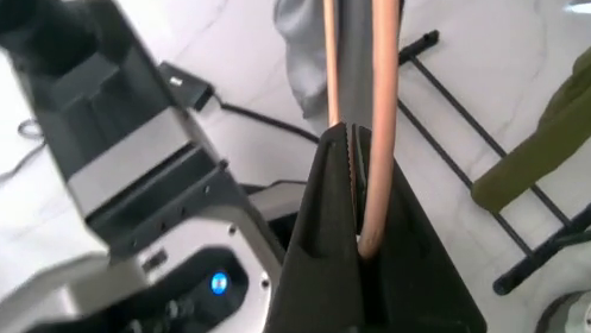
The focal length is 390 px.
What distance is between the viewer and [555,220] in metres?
1.030

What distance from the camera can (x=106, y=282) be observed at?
0.362 m

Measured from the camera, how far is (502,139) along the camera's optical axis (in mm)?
1124

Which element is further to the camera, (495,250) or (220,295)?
(495,250)

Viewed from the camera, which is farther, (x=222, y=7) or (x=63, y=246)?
(x=222, y=7)

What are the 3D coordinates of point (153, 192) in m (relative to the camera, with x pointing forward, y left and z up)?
(0.413, 0.147, -0.026)

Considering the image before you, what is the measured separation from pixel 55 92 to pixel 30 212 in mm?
917

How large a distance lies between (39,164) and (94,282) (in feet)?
3.512

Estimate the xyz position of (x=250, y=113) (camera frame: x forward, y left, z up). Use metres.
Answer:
(1.240, 0.143, 0.170)

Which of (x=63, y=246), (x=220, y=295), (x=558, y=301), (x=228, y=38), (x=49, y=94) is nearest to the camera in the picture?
(x=220, y=295)

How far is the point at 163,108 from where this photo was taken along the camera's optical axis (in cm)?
42.9

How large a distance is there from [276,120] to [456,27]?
0.694 metres

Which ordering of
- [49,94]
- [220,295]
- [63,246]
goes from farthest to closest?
[63,246] → [49,94] → [220,295]

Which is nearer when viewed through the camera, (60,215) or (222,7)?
(60,215)

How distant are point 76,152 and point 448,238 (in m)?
0.937

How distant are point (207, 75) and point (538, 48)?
3.620ft

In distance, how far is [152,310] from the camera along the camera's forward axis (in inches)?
15.09

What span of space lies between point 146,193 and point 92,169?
0.067m

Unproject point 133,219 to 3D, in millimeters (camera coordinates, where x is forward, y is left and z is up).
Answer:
(416, 169, -55)

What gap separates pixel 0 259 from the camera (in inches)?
45.75

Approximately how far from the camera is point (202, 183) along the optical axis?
16.43 inches

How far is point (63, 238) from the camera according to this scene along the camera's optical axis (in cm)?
113.8

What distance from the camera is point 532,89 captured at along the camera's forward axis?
3.822 feet
